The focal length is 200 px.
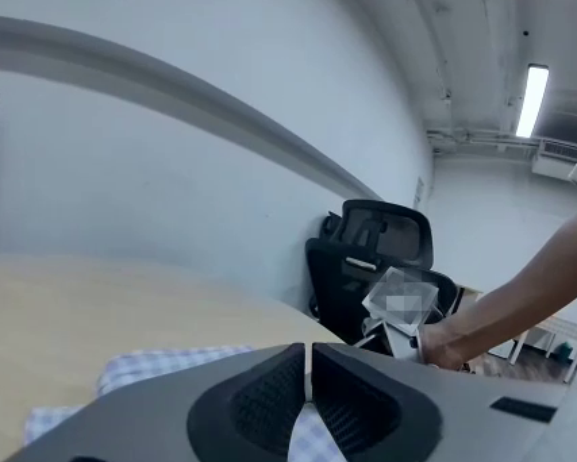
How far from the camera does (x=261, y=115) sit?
99.6 centimetres

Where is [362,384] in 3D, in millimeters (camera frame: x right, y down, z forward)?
(27, 58, 62)

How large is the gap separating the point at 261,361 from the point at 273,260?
1.328 m

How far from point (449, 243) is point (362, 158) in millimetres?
2641

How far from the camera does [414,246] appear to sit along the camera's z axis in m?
0.528

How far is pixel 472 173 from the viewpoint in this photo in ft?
9.387

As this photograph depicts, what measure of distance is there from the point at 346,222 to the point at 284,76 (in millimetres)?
919

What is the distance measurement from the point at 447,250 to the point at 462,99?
7.909ft

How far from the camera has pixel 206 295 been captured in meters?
0.501

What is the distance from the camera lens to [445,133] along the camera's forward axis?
2682mm

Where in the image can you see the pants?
(318, 459)

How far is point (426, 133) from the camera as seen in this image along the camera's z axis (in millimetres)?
2814

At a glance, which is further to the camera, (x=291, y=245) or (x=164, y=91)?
(x=291, y=245)

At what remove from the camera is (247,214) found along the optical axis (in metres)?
1.202

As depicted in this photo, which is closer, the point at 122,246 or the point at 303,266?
the point at 122,246

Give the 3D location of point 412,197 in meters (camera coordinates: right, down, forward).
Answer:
(1.865, -0.526, 2.762)

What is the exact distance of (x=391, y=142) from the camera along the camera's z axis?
1989 mm

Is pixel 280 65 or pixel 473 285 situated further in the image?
pixel 473 285
